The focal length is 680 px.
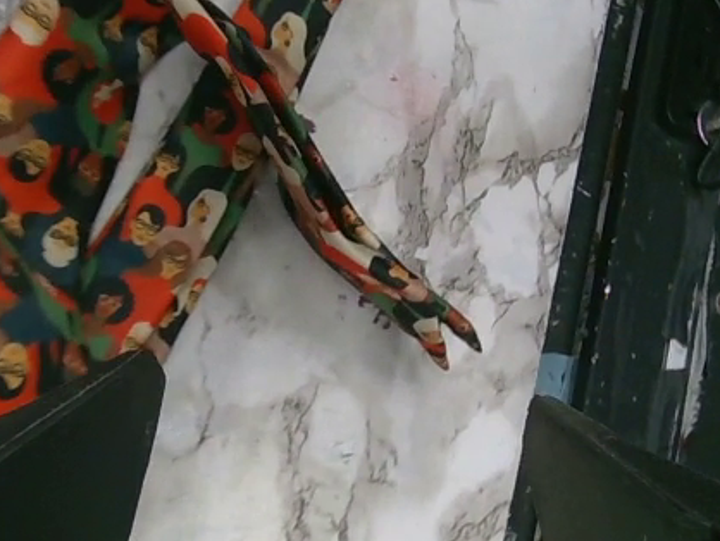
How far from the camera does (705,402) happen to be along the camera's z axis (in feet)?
1.165

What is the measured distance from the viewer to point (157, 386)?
0.481 ft

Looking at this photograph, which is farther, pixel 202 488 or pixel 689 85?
pixel 689 85

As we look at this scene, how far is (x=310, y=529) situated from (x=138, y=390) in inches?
6.35

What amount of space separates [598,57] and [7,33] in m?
0.280

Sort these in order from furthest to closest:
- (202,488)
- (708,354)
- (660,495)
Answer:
(708,354) > (202,488) > (660,495)

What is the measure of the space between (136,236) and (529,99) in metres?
0.203

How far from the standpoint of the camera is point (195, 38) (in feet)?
0.722

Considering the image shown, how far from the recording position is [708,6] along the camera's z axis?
386 millimetres

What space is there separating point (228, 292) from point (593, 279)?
18.9 cm

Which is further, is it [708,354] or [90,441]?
[708,354]

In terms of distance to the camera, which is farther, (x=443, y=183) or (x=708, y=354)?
(x=708, y=354)

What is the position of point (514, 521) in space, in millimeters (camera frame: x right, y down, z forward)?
(73, 118, 309)

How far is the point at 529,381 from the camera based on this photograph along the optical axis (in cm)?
32.0

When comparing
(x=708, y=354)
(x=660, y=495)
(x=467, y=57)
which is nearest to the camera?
(x=660, y=495)

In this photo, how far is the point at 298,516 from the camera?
0.890 feet

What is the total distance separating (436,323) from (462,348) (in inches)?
2.93

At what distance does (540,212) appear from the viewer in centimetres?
33.6

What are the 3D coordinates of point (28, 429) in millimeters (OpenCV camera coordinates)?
(-49, 24, 98)

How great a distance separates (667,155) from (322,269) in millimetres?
210

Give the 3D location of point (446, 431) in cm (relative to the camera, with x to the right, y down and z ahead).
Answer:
(3.9, 7.3, 30.1)

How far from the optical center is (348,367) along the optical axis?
28.9 cm

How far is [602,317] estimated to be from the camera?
0.344 meters
